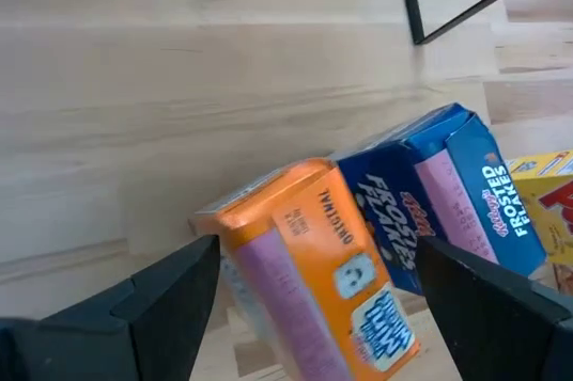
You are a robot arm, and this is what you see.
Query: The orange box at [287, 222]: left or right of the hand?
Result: The orange box at [287, 222] lies to the gripper's left.
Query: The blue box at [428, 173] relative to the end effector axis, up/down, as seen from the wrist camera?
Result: On the wrist cam picture, the blue box at [428, 173] is away from where the fingers aim, vertically, by 2.0 centimetres up.
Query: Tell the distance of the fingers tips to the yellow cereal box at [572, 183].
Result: The yellow cereal box at [572, 183] lies roughly 19.8 centimetres from the fingertips.
